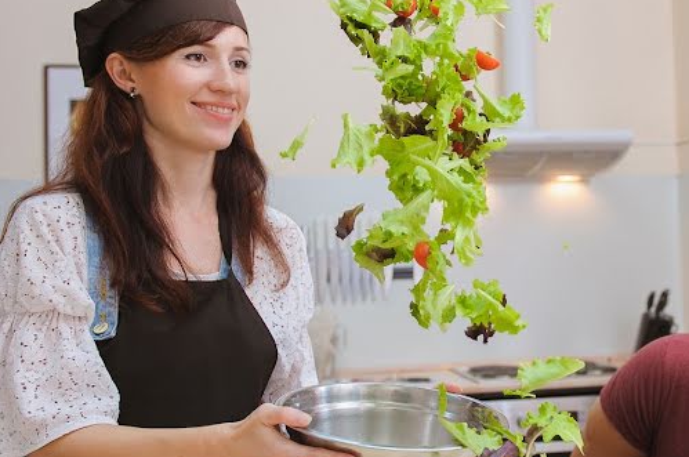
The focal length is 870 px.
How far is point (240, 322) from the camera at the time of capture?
1.27 m

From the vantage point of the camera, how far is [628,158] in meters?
3.42

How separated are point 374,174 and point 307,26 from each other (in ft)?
1.97

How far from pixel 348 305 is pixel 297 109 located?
0.75m

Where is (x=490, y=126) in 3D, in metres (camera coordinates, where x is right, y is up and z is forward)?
(0.14, 0.10, 0.85)

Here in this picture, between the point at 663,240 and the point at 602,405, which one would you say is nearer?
the point at 602,405

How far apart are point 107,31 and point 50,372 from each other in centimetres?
52

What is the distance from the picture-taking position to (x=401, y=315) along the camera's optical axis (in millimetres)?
3260

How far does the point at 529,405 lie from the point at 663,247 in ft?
3.66

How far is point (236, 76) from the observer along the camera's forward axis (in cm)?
126

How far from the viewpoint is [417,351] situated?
3.27 m

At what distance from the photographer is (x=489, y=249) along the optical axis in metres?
3.34

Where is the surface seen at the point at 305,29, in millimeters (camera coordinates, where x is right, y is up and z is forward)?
(-140, 736, 3281)

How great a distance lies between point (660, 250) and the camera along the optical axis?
3409mm

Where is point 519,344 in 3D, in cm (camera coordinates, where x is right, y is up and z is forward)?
(68, -45, 333)

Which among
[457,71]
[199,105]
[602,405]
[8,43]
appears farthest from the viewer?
[8,43]

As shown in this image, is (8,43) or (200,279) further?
(8,43)

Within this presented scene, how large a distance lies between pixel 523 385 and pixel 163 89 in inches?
26.9

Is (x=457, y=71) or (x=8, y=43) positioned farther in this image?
(x=8, y=43)

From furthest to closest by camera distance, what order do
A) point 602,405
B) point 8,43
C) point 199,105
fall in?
point 8,43 → point 602,405 → point 199,105

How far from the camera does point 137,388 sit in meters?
1.21

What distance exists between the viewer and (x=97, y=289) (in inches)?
46.0

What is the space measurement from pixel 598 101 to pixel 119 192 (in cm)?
261
